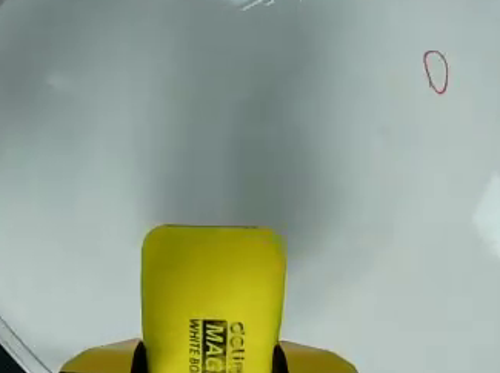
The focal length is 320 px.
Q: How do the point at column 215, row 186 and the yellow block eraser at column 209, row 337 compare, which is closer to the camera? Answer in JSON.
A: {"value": "yellow block eraser at column 209, row 337"}
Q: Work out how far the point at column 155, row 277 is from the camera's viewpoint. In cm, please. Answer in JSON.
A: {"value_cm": 9.7}
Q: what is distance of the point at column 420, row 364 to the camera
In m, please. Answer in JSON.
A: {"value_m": 0.180}
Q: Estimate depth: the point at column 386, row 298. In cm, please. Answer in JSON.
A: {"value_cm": 18.3}
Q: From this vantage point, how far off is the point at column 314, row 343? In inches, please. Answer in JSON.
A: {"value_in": 6.9}
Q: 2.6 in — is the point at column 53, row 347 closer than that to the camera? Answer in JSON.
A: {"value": false}
